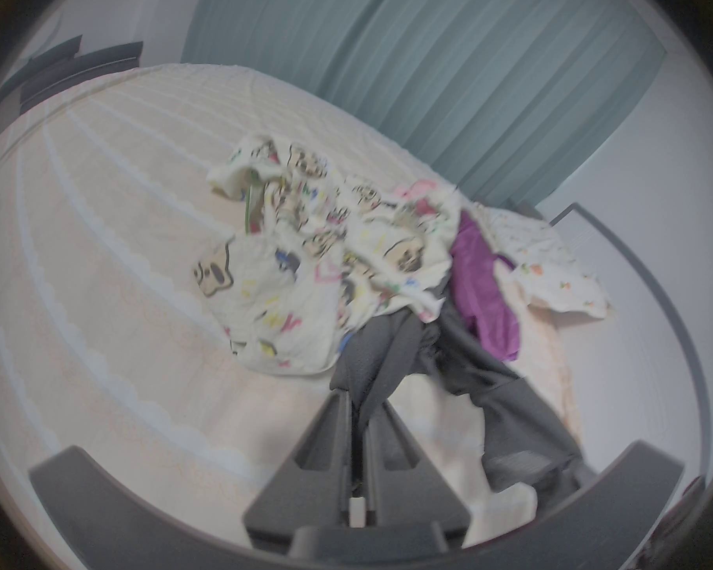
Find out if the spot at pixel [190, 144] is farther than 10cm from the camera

yes

